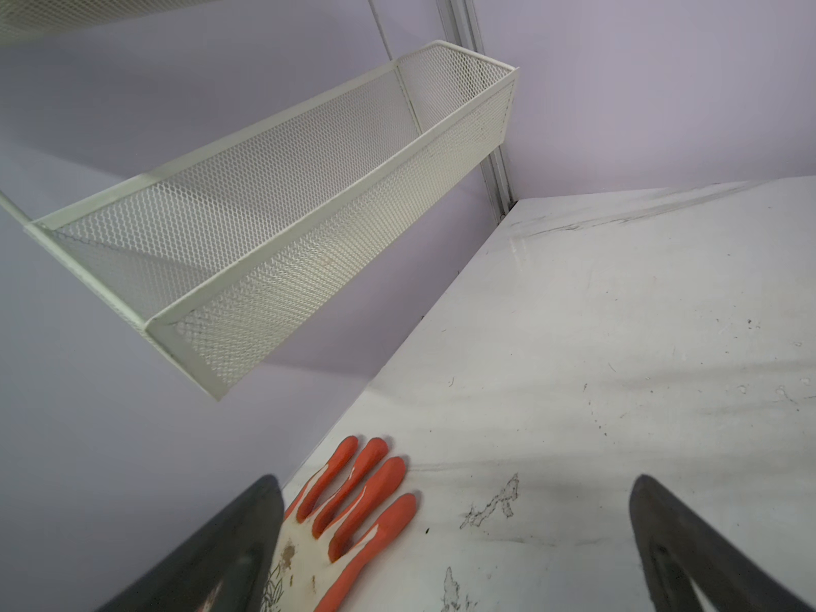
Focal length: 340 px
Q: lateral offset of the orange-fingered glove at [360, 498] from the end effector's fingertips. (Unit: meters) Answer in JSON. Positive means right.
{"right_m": -0.066}
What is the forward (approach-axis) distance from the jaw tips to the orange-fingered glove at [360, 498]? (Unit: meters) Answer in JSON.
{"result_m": 0.095}
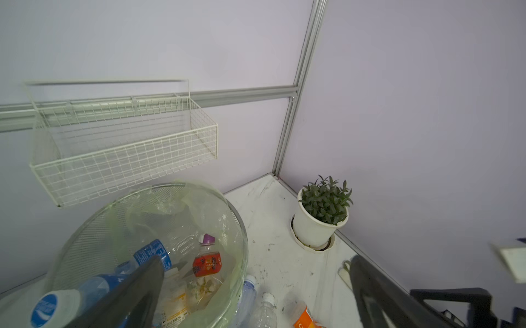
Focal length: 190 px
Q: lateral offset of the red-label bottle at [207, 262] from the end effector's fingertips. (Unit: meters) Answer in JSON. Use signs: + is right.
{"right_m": -0.097}
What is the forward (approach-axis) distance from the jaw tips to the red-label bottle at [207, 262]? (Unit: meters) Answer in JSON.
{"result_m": 0.182}
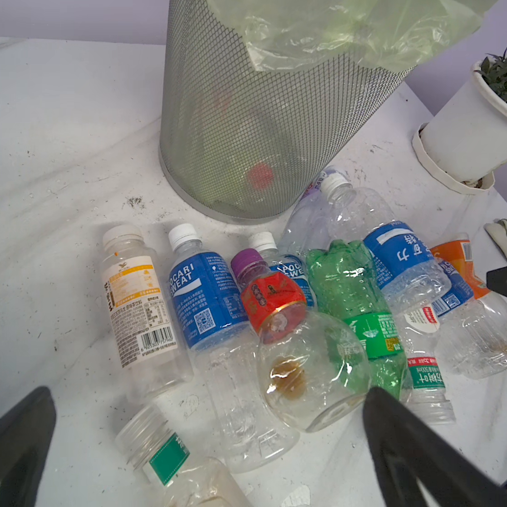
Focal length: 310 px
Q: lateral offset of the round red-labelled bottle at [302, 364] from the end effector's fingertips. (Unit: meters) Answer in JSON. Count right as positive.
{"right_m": 0.072}
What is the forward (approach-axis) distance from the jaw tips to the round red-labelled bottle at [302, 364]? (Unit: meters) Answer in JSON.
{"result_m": 0.103}
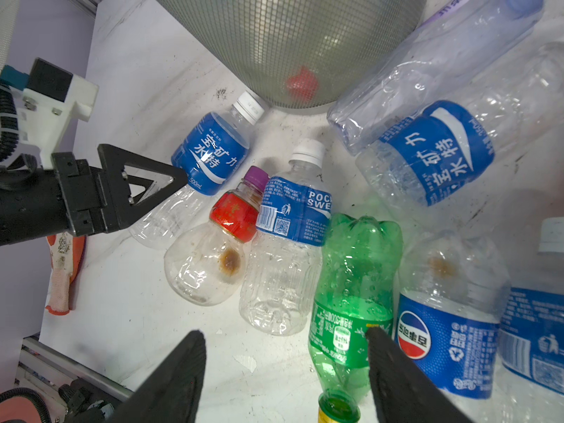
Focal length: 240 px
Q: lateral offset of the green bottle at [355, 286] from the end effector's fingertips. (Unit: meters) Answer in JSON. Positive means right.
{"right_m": 0.054}
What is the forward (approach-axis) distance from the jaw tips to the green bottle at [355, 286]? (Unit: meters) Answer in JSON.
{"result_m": 0.067}
